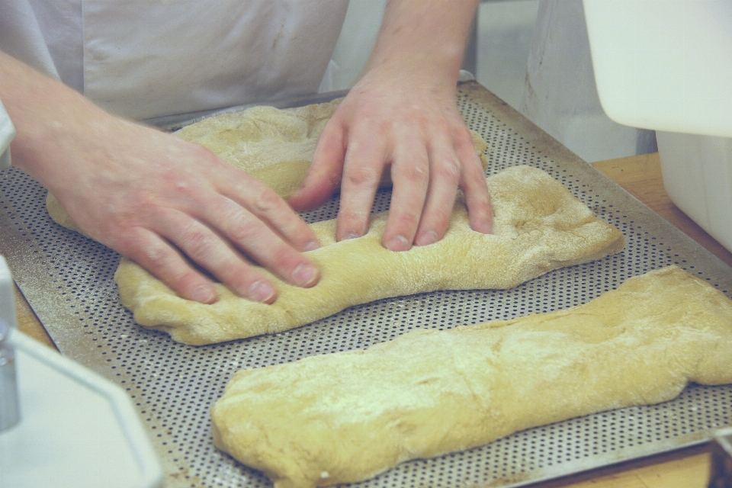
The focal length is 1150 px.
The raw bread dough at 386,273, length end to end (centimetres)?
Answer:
Somewhere around 35.0 centimetres.
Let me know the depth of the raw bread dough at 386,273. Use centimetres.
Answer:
Close to 83.4 centimetres.
